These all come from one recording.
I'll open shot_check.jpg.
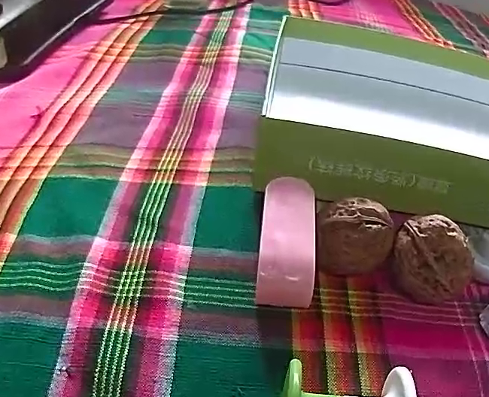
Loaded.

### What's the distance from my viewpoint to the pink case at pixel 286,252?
0.144 m

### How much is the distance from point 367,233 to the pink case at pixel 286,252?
0.028 m

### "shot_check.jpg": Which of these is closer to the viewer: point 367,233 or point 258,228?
Point 367,233

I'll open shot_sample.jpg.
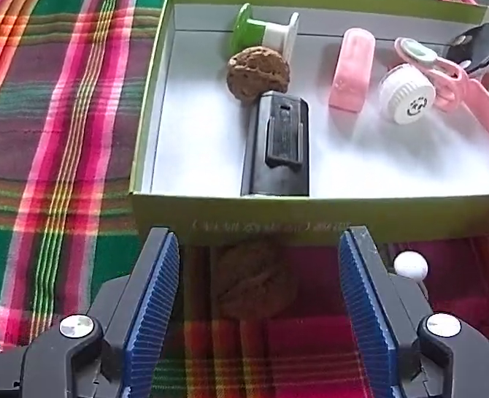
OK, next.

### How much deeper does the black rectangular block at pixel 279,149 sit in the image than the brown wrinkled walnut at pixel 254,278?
0.028 m

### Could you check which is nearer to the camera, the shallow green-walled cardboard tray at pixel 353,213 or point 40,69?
The shallow green-walled cardboard tray at pixel 353,213

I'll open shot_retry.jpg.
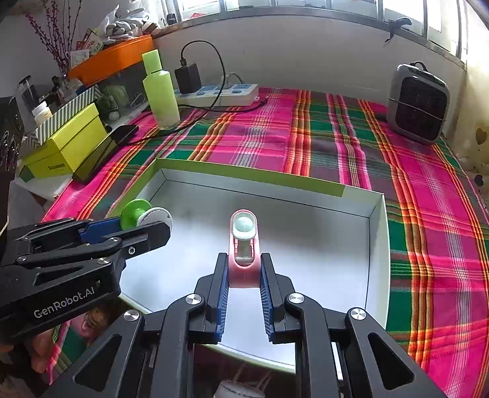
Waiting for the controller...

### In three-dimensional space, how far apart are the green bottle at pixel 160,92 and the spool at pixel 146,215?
0.263 m

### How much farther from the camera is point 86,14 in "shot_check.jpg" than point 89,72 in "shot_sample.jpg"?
0.116 m

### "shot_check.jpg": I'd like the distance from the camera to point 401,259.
0.151 m

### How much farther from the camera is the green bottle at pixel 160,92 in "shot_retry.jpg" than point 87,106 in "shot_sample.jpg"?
0.078 m

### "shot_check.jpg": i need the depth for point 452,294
0.148 m

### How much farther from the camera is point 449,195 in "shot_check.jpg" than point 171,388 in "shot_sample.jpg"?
0.031 m

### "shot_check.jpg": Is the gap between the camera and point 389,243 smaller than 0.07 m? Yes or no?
No

